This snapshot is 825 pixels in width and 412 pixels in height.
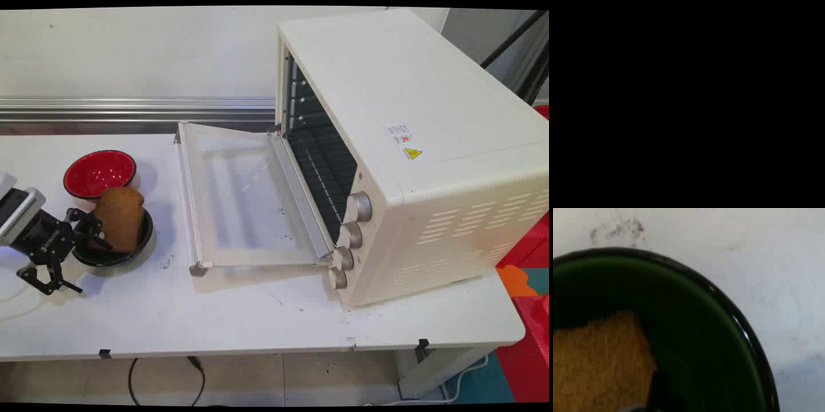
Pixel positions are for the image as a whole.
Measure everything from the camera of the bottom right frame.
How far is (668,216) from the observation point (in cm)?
25.4

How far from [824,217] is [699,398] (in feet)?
0.39

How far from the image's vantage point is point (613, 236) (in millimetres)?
259

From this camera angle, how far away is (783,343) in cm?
22.6

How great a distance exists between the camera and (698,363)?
0.22 metres

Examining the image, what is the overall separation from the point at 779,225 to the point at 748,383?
9.4 centimetres

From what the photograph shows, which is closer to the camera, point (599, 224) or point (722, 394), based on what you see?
point (722, 394)

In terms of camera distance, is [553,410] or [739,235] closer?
[553,410]

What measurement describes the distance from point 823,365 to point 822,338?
0.01 m

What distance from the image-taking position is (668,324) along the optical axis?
22.2 centimetres

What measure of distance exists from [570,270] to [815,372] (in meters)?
0.13

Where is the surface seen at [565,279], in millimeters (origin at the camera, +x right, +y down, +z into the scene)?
(-60, -15, 206)

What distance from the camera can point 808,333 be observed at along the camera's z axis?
22.4cm

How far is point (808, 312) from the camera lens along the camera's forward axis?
0.23 m

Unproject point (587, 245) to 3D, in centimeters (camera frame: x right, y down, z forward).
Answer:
(-6.3, -4.0, 26.3)

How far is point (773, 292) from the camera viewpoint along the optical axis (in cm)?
23.2
